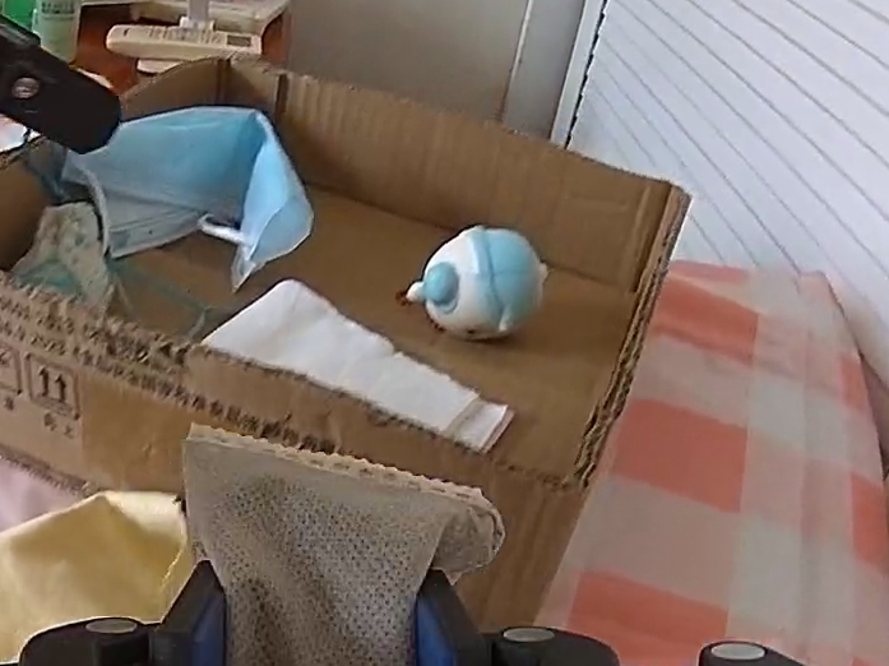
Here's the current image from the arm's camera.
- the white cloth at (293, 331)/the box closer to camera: the box
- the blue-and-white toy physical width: 4.5 centimetres
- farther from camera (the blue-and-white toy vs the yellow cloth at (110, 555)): the blue-and-white toy
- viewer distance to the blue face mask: 42.1 centimetres
